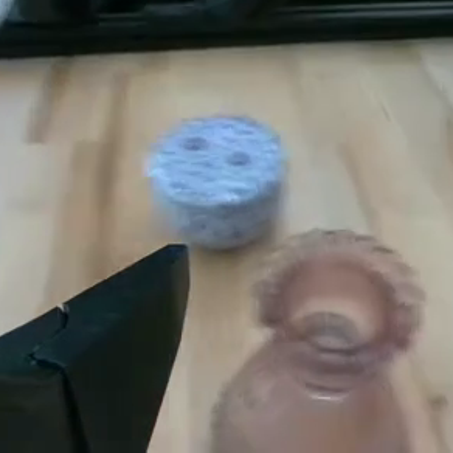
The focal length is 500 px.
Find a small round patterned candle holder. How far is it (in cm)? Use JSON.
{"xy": [216, 165], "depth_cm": 21.8}
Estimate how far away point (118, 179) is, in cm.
26.5
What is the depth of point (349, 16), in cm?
36.9
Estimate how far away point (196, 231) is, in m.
0.22
